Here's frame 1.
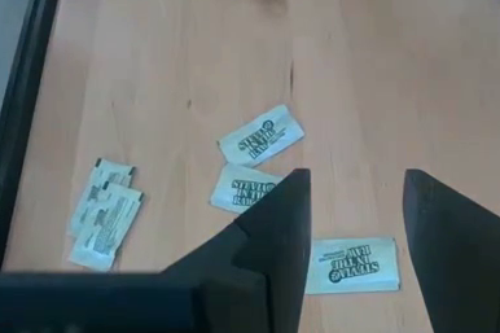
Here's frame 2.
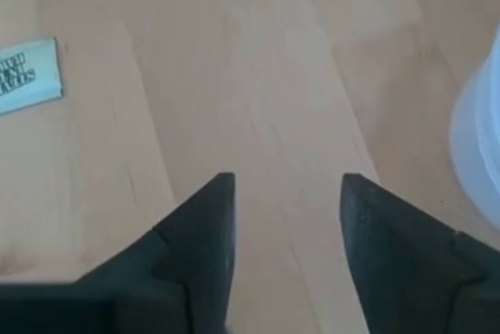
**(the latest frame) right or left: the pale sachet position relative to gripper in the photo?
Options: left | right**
left

